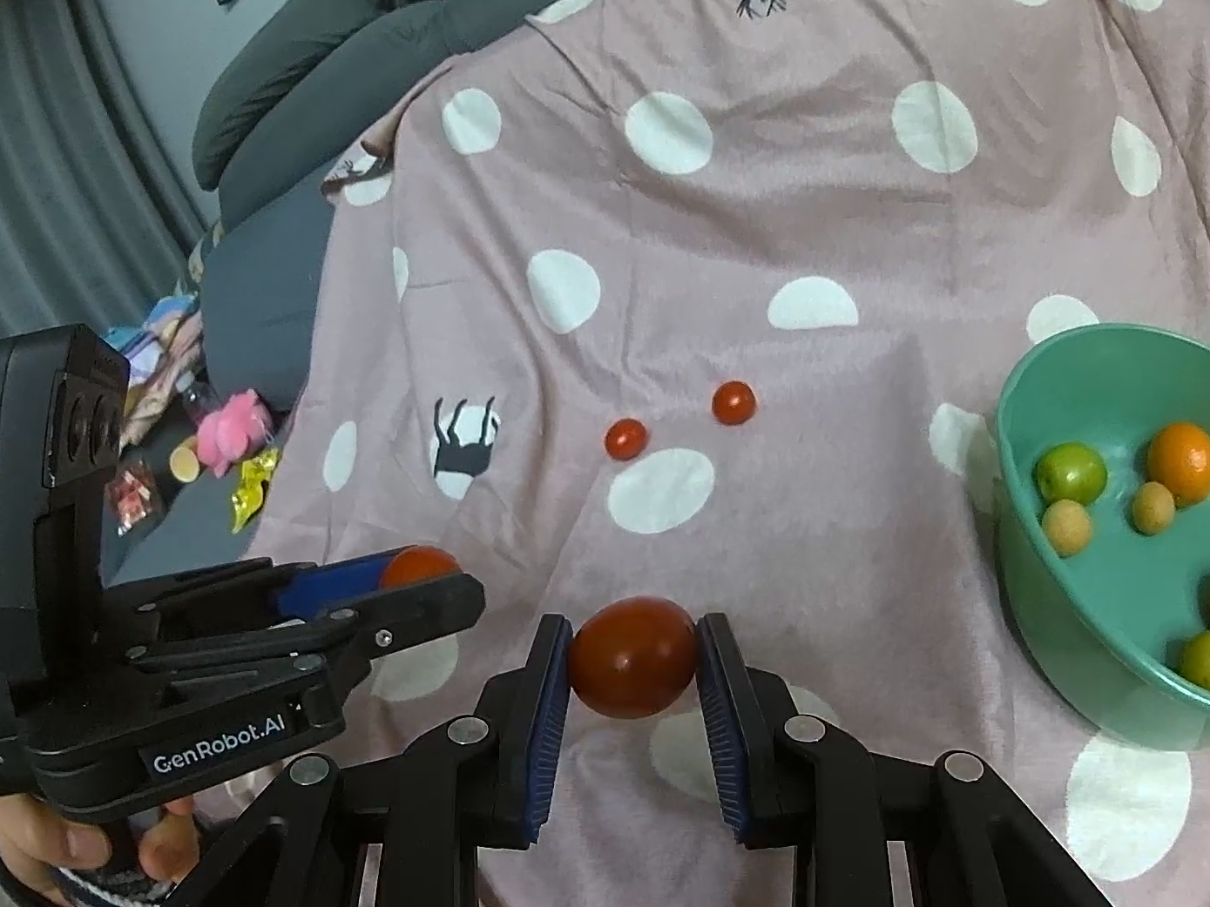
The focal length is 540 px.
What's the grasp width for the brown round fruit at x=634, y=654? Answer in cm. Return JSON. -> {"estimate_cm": 2.7}
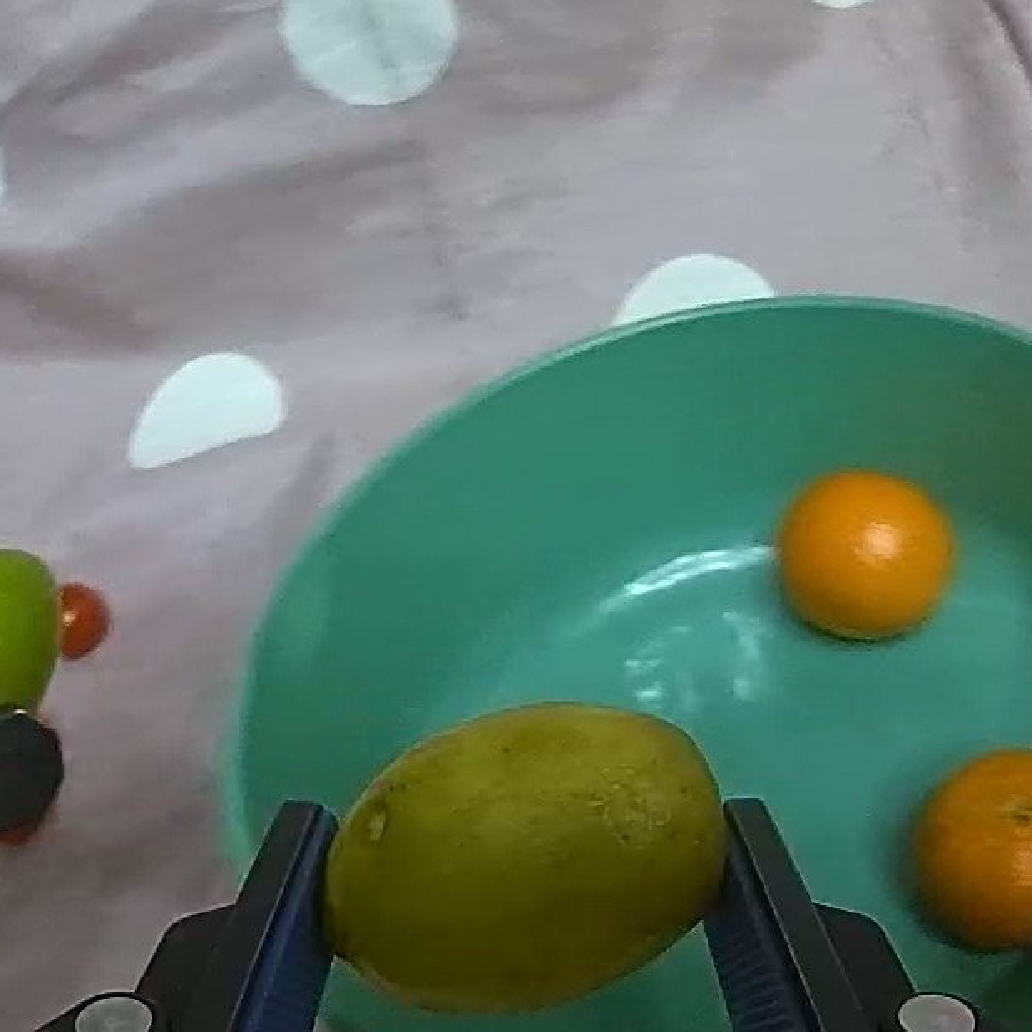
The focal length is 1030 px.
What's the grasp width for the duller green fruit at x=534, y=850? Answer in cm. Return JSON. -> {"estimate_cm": 4.1}
